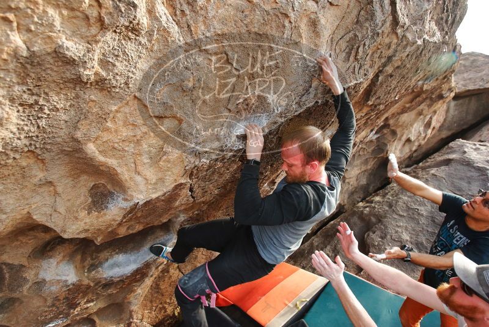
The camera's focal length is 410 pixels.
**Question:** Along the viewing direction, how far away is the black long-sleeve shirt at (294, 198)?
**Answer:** The depth is 1.641 meters.

